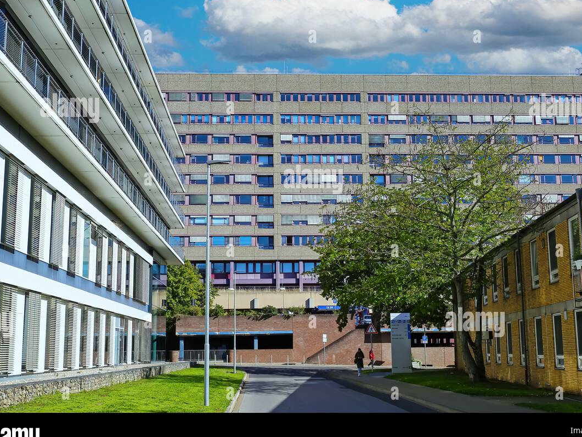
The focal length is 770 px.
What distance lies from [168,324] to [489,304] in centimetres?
4460

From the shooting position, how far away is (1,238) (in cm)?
2425

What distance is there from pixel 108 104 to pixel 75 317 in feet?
31.6

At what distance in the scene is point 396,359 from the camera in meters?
44.1

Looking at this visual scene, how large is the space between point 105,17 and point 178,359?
43456mm

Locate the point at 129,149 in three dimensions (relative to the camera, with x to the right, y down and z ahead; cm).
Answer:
(-839, -358, 4011)

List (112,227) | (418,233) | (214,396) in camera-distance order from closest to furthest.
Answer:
(214,396) < (418,233) < (112,227)

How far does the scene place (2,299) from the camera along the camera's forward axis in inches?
954

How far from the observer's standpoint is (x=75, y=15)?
30880 mm

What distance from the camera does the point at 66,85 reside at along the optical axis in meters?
31.4

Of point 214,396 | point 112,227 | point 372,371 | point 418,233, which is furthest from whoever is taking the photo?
point 372,371

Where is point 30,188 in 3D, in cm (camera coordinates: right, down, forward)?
(-914, -107, 2732)

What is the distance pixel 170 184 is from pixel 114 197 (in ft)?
75.2

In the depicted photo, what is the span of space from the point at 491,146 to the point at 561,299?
7.60 meters

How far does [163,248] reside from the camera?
5621cm

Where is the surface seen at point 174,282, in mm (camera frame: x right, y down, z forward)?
(-11609, 6351, 76986)

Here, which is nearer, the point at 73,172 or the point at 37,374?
the point at 37,374

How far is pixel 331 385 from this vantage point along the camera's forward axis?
35.2 metres

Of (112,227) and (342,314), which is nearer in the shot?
(112,227)

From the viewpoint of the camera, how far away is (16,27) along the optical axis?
2484 cm

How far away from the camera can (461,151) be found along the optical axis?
99.8 feet

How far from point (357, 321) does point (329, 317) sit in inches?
133
